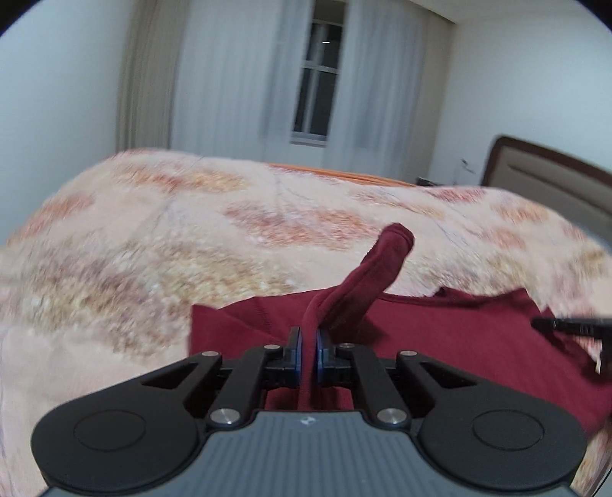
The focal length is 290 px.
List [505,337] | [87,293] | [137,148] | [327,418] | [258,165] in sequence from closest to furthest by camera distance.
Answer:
1. [327,418]
2. [87,293]
3. [505,337]
4. [258,165]
5. [137,148]

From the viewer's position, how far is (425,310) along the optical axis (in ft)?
0.976

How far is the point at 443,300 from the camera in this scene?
12.29 inches

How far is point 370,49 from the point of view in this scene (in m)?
2.111

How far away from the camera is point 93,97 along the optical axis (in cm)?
134.6

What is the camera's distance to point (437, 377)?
80mm

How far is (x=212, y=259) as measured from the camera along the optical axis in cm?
31.6

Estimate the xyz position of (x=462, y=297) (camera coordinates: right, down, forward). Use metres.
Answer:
(0.197, 0.041, 0.326)

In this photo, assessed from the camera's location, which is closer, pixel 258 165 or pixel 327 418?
pixel 327 418

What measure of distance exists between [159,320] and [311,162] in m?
2.595

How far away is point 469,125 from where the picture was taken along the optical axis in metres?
2.100

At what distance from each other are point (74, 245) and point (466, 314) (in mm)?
492

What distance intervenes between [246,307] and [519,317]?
350mm

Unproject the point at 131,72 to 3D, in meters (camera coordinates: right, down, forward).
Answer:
(-1.569, -1.701, 1.692)

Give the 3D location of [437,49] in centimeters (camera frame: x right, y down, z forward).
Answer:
(136.0, -229.2, 213.0)

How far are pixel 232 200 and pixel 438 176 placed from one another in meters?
2.709

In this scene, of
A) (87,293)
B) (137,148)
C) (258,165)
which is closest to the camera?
(87,293)

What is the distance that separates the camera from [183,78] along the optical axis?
1.921m

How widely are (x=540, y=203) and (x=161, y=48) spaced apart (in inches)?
124.39

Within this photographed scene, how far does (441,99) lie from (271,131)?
1.842 meters

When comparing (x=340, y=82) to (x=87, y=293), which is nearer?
(x=87, y=293)

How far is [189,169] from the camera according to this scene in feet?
1.790

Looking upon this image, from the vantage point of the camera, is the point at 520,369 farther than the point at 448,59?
No
